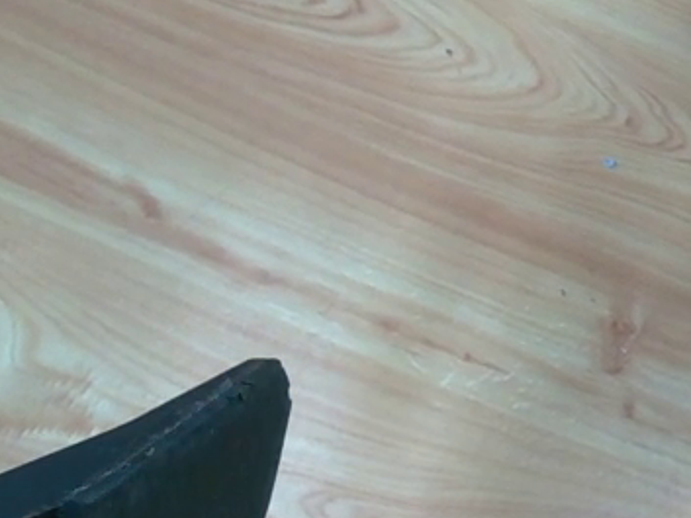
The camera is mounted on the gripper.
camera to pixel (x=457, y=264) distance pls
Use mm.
~371 millimeters.
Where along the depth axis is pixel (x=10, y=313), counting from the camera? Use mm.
~384 millimeters.
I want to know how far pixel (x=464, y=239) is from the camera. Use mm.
~372 millimeters.
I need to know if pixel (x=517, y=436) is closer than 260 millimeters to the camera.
No.
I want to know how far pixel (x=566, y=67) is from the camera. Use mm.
~373 millimeters.
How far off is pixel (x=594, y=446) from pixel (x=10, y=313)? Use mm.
~253 millimeters.
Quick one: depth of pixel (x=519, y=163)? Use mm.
~372 millimeters.
